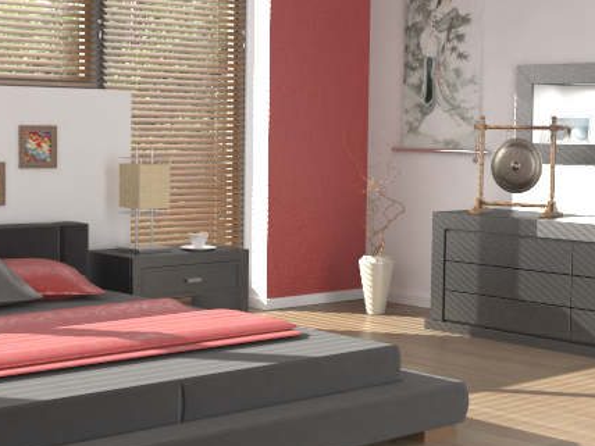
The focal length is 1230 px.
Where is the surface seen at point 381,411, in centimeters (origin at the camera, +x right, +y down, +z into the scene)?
(26, 59, 386)

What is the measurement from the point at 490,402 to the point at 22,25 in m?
2.93

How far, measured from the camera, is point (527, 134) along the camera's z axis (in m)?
6.53

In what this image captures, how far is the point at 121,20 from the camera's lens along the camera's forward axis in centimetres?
635

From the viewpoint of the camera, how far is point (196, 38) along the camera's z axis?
6.70m

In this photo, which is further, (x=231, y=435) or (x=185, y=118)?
(x=185, y=118)

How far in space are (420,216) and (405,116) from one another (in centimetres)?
59

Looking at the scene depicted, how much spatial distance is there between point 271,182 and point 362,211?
0.76 meters

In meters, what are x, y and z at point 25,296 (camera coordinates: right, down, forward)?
(-1.07, 0.29, 4.82)

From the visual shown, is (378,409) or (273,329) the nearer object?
(378,409)

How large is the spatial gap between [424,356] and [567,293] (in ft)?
2.44

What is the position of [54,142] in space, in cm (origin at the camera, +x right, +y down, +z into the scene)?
(-115, -38, 581)

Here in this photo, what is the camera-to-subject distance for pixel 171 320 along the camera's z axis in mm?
4246

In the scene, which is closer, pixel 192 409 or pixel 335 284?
pixel 192 409

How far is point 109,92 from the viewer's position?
6.01 meters

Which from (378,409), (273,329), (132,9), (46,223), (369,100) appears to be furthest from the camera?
(369,100)

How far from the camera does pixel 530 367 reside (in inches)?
212

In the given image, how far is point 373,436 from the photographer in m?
3.85

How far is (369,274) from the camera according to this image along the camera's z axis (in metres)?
6.76

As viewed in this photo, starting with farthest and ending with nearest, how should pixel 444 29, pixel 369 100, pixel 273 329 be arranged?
pixel 369 100 → pixel 444 29 → pixel 273 329

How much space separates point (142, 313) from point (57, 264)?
756 mm

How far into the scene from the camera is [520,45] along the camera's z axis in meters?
6.56

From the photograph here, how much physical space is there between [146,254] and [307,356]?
2.02 m
